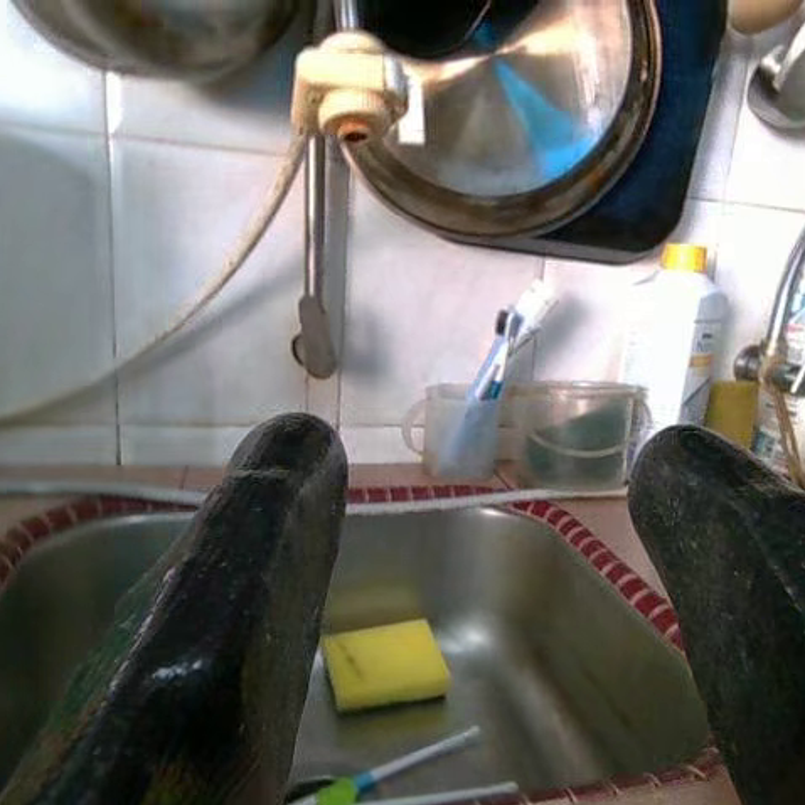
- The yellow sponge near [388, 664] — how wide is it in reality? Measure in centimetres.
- About 6.5 cm.
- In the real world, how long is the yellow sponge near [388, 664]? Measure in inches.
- About 3.8 in.
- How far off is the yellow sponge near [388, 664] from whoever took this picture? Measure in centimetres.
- About 55.9 cm.
